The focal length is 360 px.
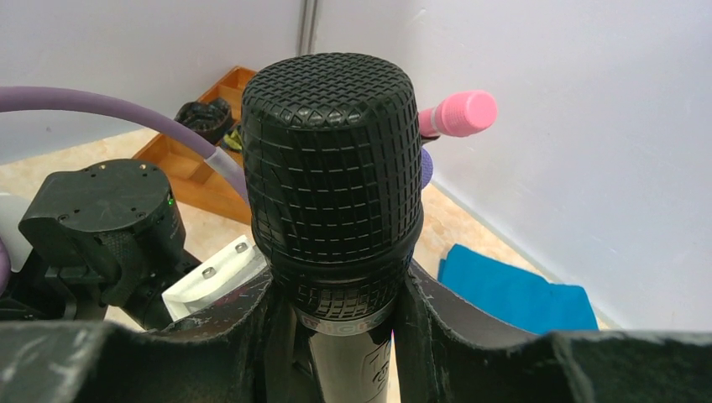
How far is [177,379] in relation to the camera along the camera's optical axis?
4.6 centimetres

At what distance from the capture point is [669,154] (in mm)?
465

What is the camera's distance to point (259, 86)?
80 mm

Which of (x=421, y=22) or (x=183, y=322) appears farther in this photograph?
(x=421, y=22)

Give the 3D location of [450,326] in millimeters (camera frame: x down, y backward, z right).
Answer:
(25, -73, 19)

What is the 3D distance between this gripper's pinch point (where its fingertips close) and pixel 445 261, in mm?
415

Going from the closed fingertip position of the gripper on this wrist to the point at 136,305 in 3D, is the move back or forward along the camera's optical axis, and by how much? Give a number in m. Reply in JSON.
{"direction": "forward", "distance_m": 0.076}

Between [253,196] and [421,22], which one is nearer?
[253,196]

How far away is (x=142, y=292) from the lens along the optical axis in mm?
223

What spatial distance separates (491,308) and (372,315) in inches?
17.57

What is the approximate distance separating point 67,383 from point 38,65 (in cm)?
69.3

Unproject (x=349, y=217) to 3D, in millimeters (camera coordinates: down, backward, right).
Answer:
(3, -82, -1)

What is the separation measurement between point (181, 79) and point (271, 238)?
72.3 centimetres

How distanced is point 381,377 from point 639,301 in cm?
61.6

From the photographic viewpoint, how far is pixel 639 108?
0.467 meters

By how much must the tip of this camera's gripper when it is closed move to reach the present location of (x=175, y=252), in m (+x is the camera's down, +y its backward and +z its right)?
(0.009, -0.073, -0.107)

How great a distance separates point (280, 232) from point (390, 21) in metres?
0.683

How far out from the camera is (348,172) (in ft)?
0.251

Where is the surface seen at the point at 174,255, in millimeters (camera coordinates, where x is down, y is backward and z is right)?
(32, -222, -112)

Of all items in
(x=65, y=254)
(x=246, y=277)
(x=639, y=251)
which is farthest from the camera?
(x=639, y=251)

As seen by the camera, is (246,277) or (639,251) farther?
(639,251)

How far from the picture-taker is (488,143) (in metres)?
0.638

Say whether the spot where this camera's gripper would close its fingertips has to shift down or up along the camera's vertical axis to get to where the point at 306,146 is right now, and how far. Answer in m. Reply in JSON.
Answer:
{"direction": "up", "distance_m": 0.032}

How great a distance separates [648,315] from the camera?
562mm

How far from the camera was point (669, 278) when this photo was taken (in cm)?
52.2

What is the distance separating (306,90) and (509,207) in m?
0.649

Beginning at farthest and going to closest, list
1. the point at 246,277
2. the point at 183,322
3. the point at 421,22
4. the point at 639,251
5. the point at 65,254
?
the point at 421,22, the point at 639,251, the point at 65,254, the point at 246,277, the point at 183,322
